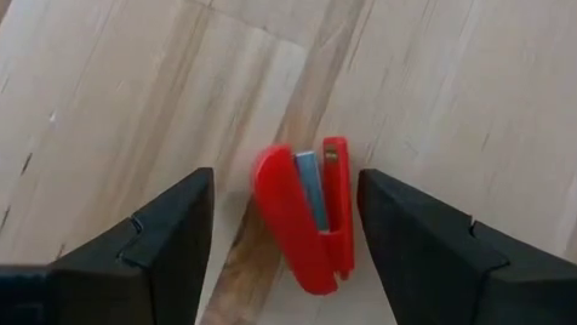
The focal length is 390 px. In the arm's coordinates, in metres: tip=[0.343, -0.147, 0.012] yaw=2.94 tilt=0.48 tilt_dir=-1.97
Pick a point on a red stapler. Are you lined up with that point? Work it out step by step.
Red stapler: pixel (303, 201)
Going straight down, the gripper lands at: (285, 191)
Error right in the image ≈ 0.005 m
Error up in the image ≈ -0.002 m
Image right, in the arm's axes = (cos(yaw), sin(yaw)) = (cos(2.94), sin(2.94)) = (-0.980, 0.200)
Image up, in the arm's axes = (-sin(yaw), cos(yaw)) = (-0.200, -0.980)
Move = error right × image right + error up × image up = 0.005 × (-0.980, 0.200) + (-0.002) × (-0.200, -0.980) = (-0.004, 0.003) m
New position = tip + move = (0.343, -0.147) + (-0.004, 0.003) = (0.339, -0.144) m
Length of the move = √((-0.004)² + 0.003²) = 0.005 m
Lined up (within 0.02 m)? 0.005 < 0.02, so yes
